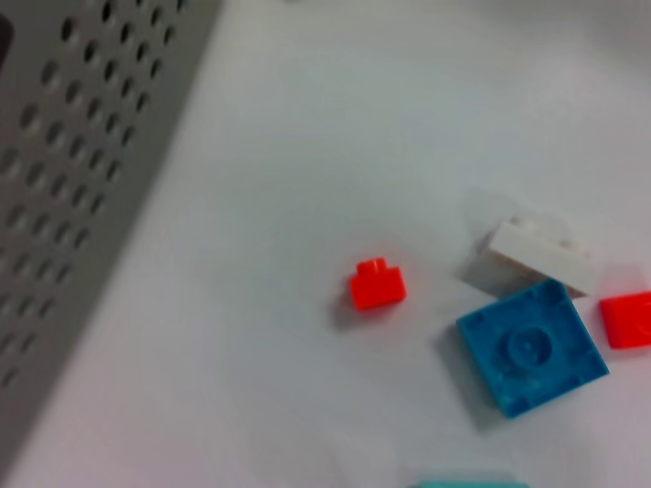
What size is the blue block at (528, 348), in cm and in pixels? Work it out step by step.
Physical size ≈ 3.2 cm
Endpoints: (480, 371), (582, 323)
Apparent size = √((582 - 480)² + (371 - 323)²) = 113 px
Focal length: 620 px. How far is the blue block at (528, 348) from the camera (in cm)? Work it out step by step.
Distance from the camera = focal length × physical size / apparent size = 620 × 3.2 / 113 = 17.6 cm
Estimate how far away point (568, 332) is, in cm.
18.2
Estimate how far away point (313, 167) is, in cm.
20.5
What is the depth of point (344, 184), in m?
0.204
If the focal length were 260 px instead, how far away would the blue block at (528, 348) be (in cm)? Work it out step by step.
Distance from the camera = focal length × physical size / apparent size = 260 × 3.2 / 113 = 7.4 cm
